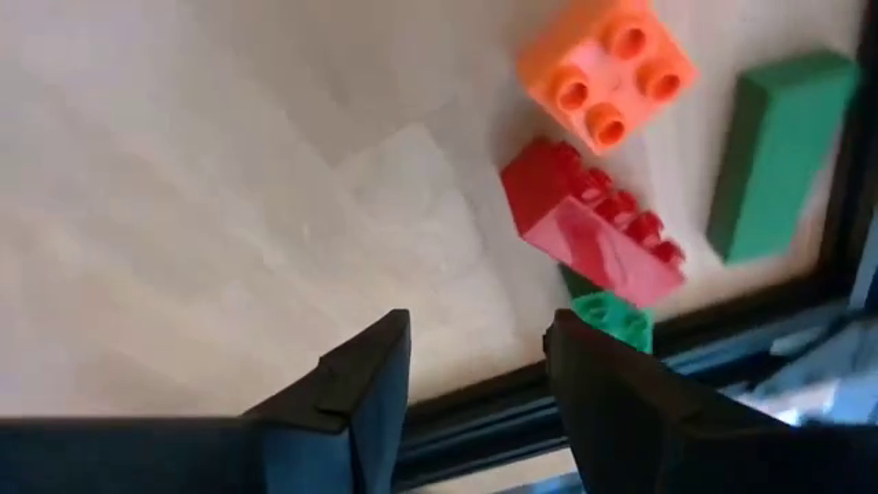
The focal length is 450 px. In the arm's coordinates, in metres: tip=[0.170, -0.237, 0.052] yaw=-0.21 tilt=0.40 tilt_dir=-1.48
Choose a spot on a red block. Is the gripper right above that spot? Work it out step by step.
Red block: at (590, 227)
Going straight down, the gripper lands at: (447, 187)
Offset right in the picture ≈ 0.038 m
Offset up in the picture ≈ 0.003 m
Picture right, in the arm's axes = (cos(yaw), sin(yaw)) = (cos(-0.21), sin(-0.21)) = (0.978, -0.208)
Picture up, in the arm's axes = (-sin(yaw), cos(yaw)) = (0.208, 0.978)
Move = offset right · picture right + offset up · picture up = 0.038 · (0.978, -0.208) + 0.003 · (0.208, 0.978) = (0.038, -0.005) m
Goal = tip + move = (0.170, -0.237) + (0.038, -0.005) = (0.208, -0.242) m
Length of the move = √(0.038² + (-0.005)²) = 0.038 m
Lined up (within 0.02 m)? 0.038 ≥ 0.02, so no
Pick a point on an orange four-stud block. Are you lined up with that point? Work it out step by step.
Orange four-stud block: at (607, 72)
Going straight down, the gripper lands at: (447, 187)
Offset right in the picture ≈ 0.035 m
Offset up in the picture ≈ 0.046 m
Picture right, in the arm's axes = (cos(yaw), sin(yaw)) = (cos(-0.21), sin(-0.21)) = (0.978, -0.208)
Picture up, in the arm's axes = (-sin(yaw), cos(yaw)) = (0.208, 0.978)
Move = offset right · picture right + offset up · picture up = 0.035 · (0.978, -0.208) + 0.046 · (0.208, 0.978) = (0.044, 0.038) m
Goal = tip + move = (0.170, -0.237) + (0.044, 0.038) = (0.214, -0.199) m
Length of the move = √(0.044² + 0.038²) = 0.058 m
Lined up (within 0.02 m)? 0.058 ≥ 0.02, so no
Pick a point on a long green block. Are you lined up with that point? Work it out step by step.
Long green block: at (779, 151)
Going straight down, the gripper lands at: (447, 187)
Offset right in the picture ≈ 0.102 m
Offset up in the picture ≈ 0.018 m
Picture right, in the arm's axes = (cos(yaw), sin(yaw)) = (cos(-0.21), sin(-0.21)) = (0.978, -0.208)
Picture up, in the arm's axes = (-sin(yaw), cos(yaw)) = (0.208, 0.978)
Move = offset right · picture right + offset up · picture up = 0.102 · (0.978, -0.208) + 0.018 · (0.208, 0.978) = (0.103, -0.004) m
Goal = tip + move = (0.170, -0.237) + (0.103, -0.004) = (0.273, -0.241) m
Length of the move = √(0.103² + (-0.004)²) = 0.103 m
Lined up (within 0.02 m)? 0.103 ≥ 0.02, so no
